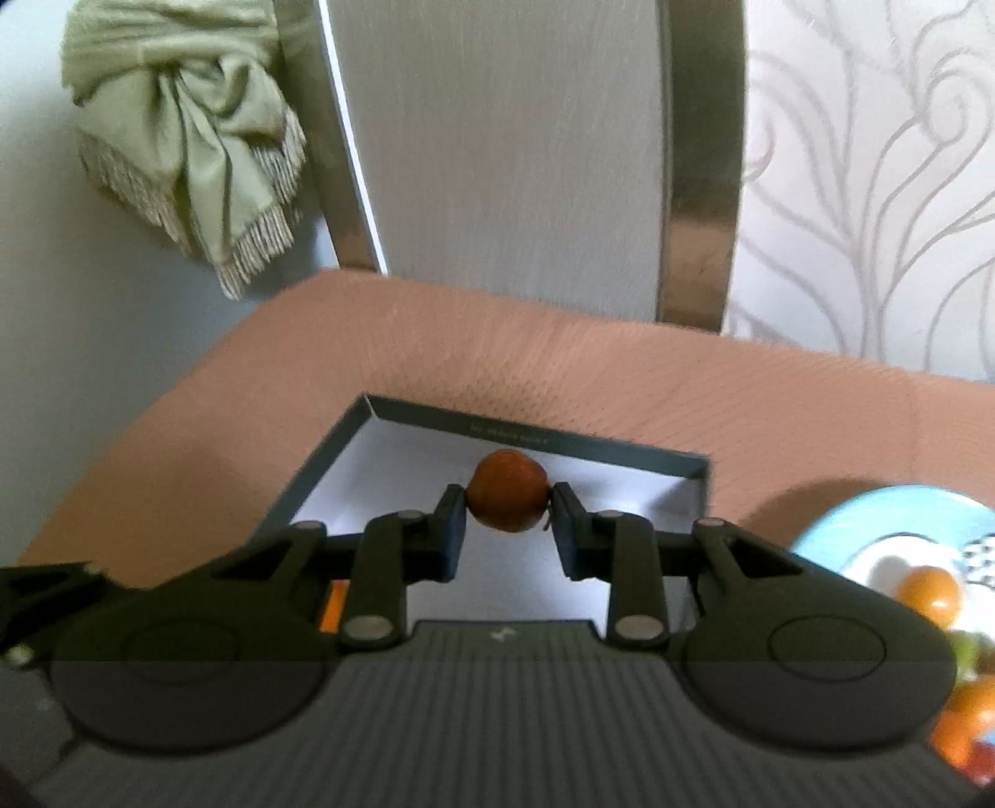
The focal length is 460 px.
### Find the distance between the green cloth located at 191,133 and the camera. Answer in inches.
12.0 inches

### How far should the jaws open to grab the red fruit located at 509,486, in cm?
2.3 centimetres

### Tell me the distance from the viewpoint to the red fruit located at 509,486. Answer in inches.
5.0 inches

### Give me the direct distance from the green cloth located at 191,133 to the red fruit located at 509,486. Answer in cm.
42.4 centimetres

